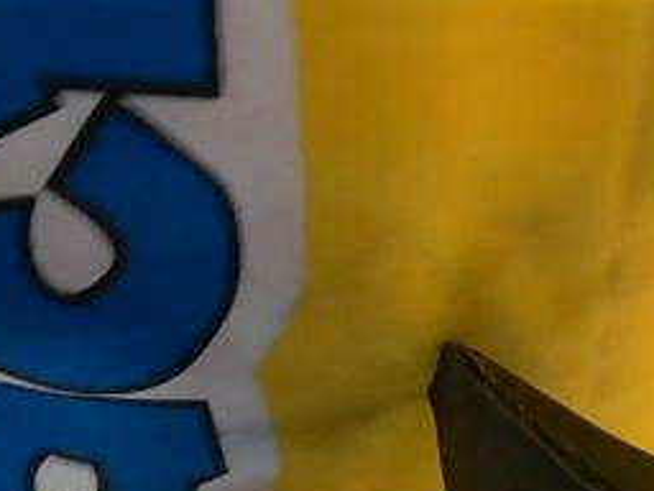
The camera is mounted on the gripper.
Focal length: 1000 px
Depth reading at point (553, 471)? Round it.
0.10 m, roughly.
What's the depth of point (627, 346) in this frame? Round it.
It's roughly 0.15 m from the lens.
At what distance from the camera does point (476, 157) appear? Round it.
Close to 0.13 m.
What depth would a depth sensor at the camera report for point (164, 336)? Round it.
The depth is 0.14 m.
